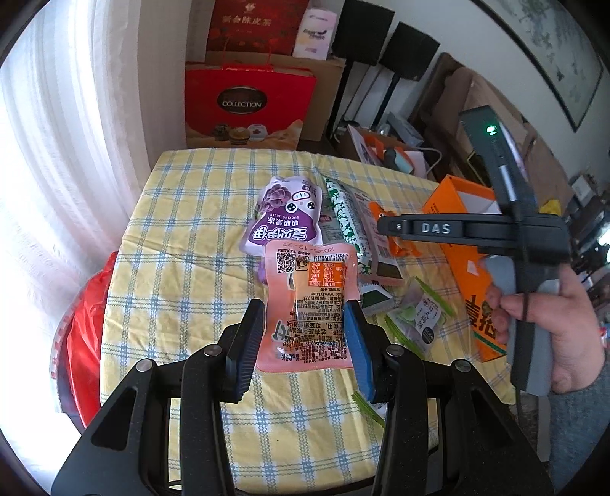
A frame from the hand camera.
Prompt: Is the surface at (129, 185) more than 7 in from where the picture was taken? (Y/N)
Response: Y

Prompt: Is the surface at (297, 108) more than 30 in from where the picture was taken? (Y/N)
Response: N

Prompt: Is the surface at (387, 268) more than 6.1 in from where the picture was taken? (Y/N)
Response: Y

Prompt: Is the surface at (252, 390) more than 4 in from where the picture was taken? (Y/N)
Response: Y

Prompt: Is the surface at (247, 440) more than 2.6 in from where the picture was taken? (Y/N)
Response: Y

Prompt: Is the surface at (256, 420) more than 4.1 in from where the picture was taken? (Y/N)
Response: Y

